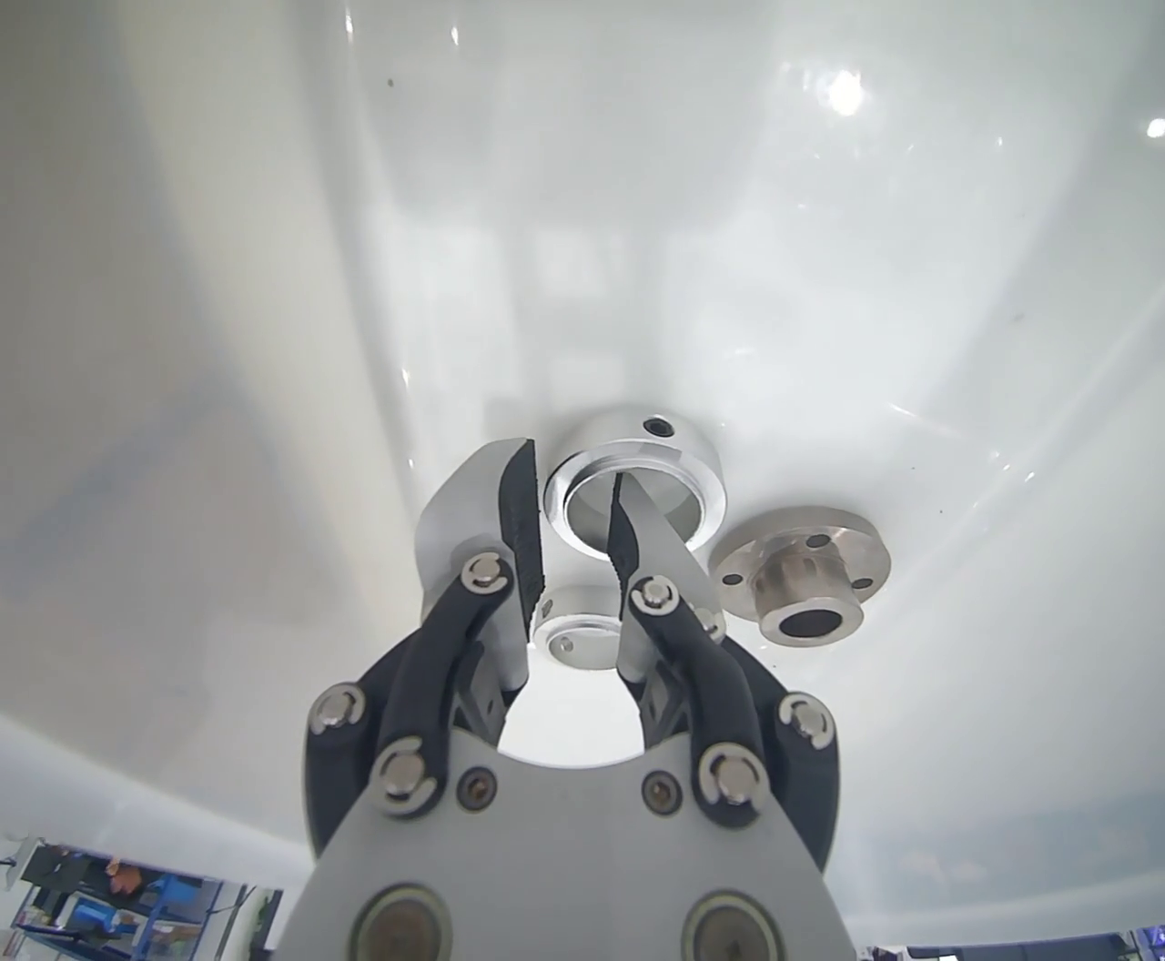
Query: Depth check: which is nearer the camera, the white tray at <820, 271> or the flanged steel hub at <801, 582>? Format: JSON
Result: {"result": "white tray"}
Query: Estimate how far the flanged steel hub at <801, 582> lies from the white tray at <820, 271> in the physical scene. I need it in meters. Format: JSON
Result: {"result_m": 0.084}
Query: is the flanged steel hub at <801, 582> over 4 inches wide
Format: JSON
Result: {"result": false}
